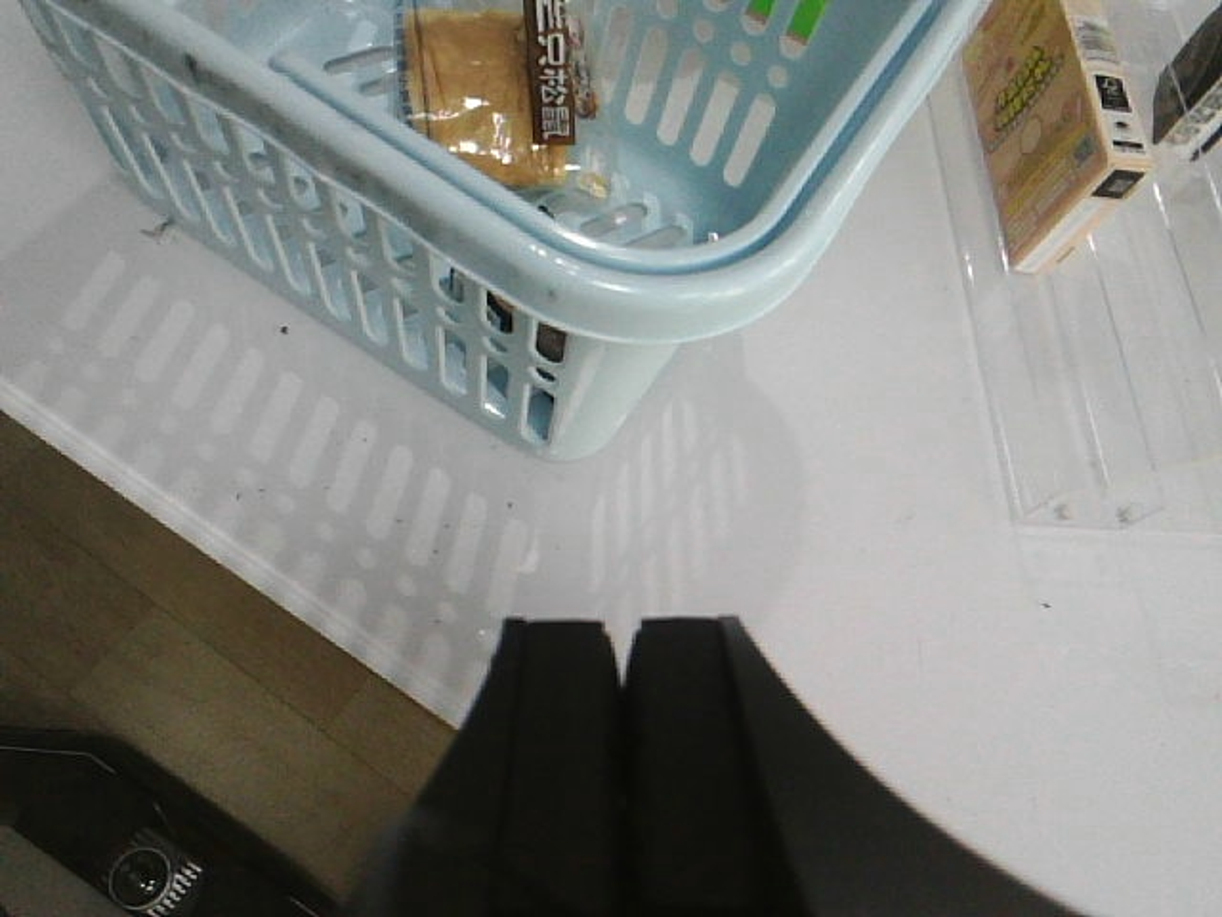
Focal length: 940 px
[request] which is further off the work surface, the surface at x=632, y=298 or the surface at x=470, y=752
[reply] The surface at x=470, y=752
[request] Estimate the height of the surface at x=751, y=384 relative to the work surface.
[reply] 0.0 cm
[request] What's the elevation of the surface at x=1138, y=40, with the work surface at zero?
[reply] 8.3 cm
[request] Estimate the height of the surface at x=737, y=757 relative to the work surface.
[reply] 28.6 cm
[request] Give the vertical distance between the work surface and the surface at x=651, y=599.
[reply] 0.0 cm
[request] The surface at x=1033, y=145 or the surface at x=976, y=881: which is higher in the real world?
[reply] The surface at x=976, y=881
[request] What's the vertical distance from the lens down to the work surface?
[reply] 37.5 cm
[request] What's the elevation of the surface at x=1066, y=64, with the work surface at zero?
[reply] 8.0 cm
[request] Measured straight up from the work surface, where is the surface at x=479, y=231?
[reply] 18.6 cm
